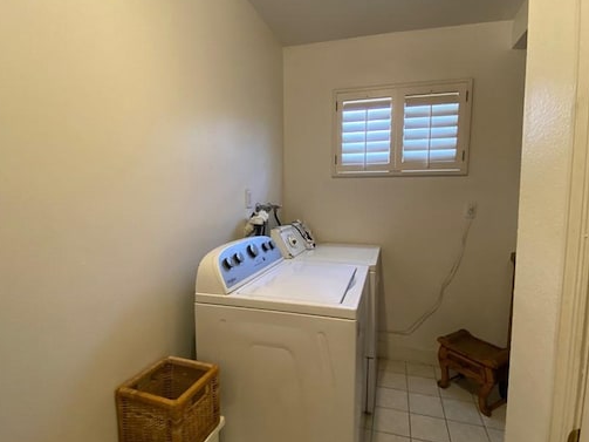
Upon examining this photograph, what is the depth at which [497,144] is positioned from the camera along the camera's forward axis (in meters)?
2.10

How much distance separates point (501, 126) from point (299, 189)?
1.57 m

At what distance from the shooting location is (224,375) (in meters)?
1.27

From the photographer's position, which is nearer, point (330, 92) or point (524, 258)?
point (524, 258)

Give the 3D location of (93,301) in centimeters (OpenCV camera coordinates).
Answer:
(-63, 26, 98)

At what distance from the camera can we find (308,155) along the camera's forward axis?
2552 mm

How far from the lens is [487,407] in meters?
1.82

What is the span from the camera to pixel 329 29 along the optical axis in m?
2.23

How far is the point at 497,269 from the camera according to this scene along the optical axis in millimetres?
2170

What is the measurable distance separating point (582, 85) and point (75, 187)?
1.18 m

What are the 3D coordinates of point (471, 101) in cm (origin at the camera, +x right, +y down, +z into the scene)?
(128, -86, 213)

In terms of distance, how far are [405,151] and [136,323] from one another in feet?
6.76

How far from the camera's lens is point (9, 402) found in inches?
30.4

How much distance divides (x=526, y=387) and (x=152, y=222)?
125 centimetres

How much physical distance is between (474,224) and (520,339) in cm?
182

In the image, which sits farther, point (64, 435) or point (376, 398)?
point (376, 398)

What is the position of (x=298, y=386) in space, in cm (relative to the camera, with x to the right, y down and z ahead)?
(2, 64, 116)

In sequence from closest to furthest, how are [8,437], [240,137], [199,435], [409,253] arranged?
1. [8,437]
2. [199,435]
3. [240,137]
4. [409,253]

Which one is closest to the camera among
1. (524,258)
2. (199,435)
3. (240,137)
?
(524,258)

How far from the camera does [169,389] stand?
1240 millimetres

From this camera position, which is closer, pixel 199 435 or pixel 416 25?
pixel 199 435

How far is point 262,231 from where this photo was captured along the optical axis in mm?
2015

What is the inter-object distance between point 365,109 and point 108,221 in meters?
2.00
